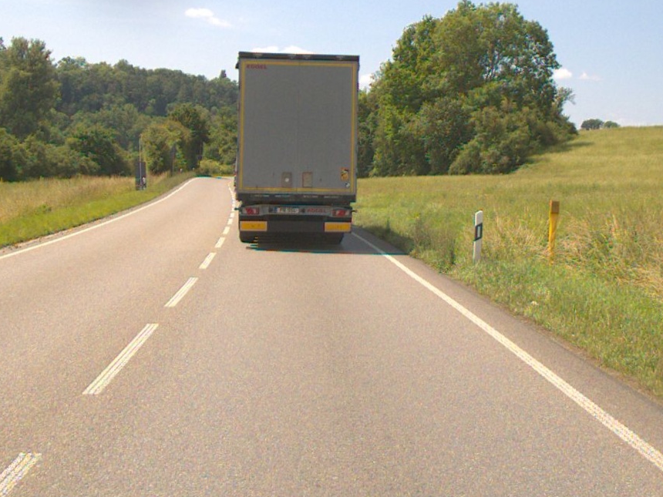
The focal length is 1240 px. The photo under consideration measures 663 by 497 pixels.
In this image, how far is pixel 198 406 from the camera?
842 cm

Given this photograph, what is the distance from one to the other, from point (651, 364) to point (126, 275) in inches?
408

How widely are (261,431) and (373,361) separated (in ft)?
9.50

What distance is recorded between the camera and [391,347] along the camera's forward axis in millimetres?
11599

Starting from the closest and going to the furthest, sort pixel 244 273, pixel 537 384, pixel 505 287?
pixel 537 384 → pixel 505 287 → pixel 244 273

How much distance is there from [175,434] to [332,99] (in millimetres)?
18448

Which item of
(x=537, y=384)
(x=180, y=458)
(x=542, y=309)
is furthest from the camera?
(x=542, y=309)

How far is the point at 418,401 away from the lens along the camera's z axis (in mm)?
8849

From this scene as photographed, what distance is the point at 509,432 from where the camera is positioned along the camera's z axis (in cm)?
768

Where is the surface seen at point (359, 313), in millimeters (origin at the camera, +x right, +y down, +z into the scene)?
(325, 700, 14320)

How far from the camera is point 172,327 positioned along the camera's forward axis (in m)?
12.8

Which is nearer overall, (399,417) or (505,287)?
(399,417)

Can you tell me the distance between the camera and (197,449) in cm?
713

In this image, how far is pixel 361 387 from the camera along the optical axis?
9221 mm

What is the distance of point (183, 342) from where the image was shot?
11.7 metres

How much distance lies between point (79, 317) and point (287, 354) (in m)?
3.50

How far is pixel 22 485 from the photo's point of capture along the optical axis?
6.24 m

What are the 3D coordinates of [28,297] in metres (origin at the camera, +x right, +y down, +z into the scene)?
(-3.73, 0.57, 15.44)

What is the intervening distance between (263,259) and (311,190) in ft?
9.19

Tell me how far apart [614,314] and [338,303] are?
3.44 meters

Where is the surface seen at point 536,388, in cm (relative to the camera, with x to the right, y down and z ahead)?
(151, 98, 926)

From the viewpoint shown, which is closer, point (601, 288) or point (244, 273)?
point (601, 288)

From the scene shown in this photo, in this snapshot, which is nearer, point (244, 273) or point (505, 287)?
point (505, 287)
